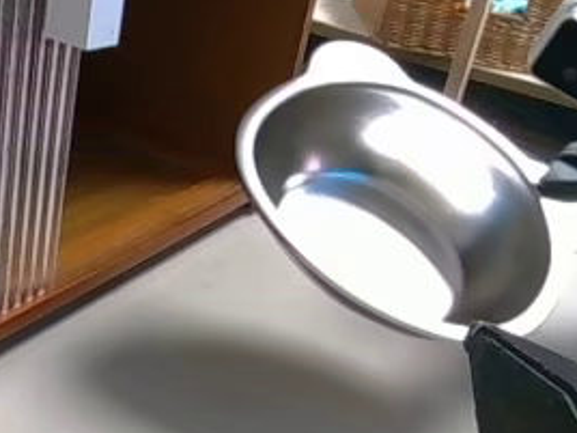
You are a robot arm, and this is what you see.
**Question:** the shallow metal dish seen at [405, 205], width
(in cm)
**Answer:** Maybe 14.3 centimetres.

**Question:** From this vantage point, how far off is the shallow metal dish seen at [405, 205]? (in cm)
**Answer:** Approximately 37.5 centimetres.

